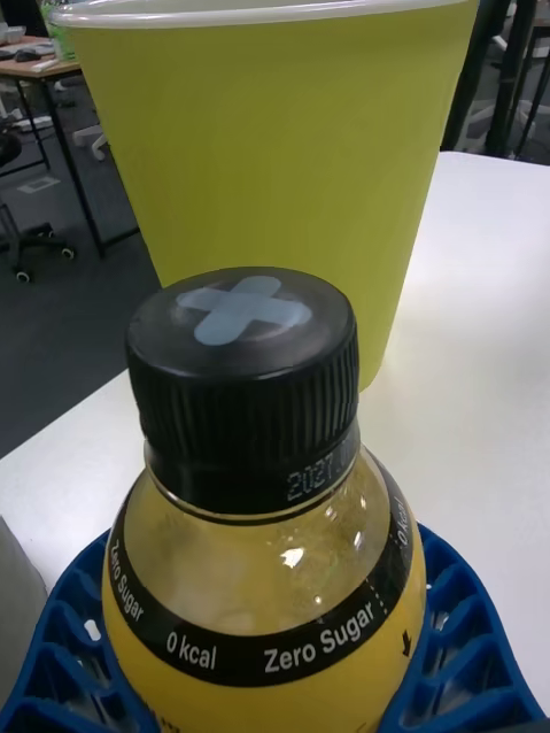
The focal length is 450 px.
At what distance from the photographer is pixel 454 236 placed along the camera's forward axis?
50.4 cm

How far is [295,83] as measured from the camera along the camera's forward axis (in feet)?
0.538

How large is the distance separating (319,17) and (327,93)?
0.025m

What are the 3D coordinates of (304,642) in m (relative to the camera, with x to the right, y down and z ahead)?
(0.005, 0.048, 0.078)

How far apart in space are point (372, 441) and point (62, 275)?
6.231ft

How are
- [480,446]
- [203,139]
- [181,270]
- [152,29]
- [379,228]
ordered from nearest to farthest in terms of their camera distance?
1. [152,29]
2. [203,139]
3. [379,228]
4. [181,270]
5. [480,446]

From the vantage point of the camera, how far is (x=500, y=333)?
374 millimetres

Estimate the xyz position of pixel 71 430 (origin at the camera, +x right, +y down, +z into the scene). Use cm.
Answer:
(-14.5, 4.5, 31.9)

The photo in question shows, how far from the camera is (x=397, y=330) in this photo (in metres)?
0.384

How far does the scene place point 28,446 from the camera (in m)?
0.310

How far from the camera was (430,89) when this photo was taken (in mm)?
190

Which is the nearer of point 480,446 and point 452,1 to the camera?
point 452,1

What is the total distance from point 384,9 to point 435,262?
33.7 centimetres

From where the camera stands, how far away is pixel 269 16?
0.481 ft

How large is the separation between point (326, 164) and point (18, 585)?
21.9 cm

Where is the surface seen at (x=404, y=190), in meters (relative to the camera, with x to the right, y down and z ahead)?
(0.064, -0.088, 0.224)

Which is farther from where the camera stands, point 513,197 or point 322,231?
point 513,197

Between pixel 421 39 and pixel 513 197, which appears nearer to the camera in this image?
pixel 421 39

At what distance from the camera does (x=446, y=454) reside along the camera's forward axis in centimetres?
28.9

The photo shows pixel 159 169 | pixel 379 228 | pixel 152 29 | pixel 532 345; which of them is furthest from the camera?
pixel 532 345

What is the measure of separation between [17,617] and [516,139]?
3.106 meters

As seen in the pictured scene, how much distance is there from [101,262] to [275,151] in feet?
6.342

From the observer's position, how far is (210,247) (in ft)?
0.744
